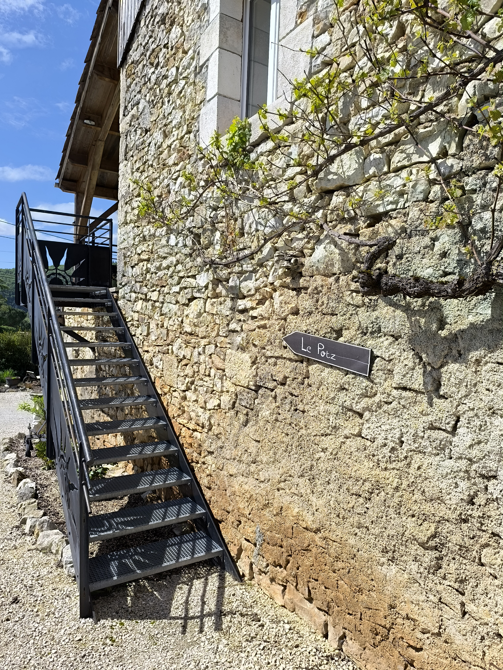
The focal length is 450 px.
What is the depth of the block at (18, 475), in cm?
449.2
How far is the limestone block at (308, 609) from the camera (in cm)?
242.6
